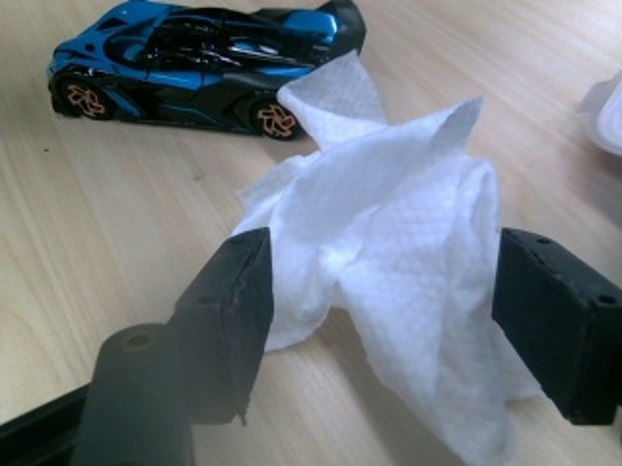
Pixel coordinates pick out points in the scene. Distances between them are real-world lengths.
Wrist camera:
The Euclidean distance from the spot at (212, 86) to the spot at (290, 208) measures 4.0 in.
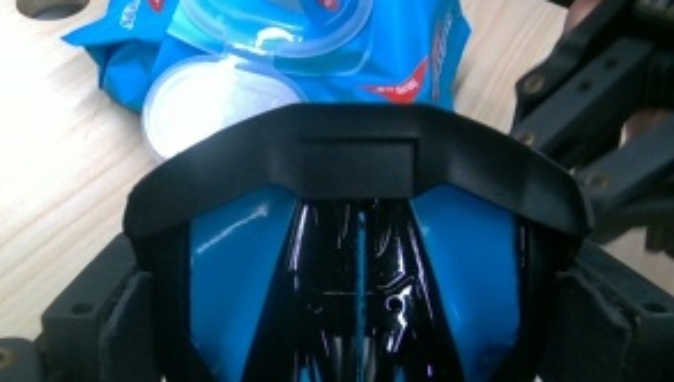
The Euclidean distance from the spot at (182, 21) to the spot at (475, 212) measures 8.9 in.
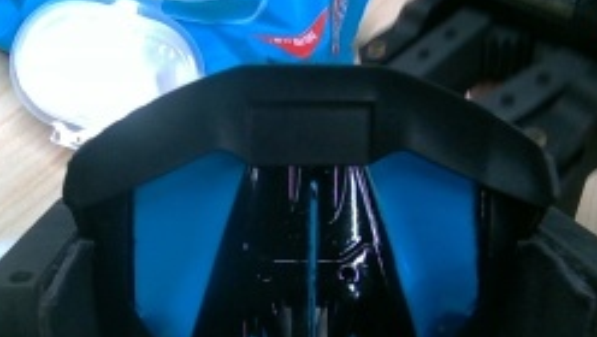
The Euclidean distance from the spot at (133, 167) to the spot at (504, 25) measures 4.7 in.
